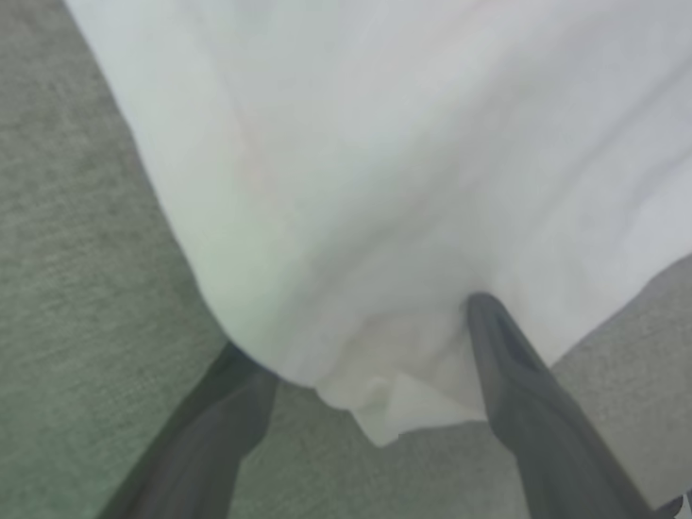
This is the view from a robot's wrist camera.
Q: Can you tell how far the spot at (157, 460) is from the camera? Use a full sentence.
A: The estimated depth of the spot at (157, 460) from the camera is 2.6 in.
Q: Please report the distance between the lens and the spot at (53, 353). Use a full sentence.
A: The z-distance from the camera to the spot at (53, 353) is 3.0 in.
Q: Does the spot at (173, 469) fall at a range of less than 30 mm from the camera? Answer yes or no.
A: no
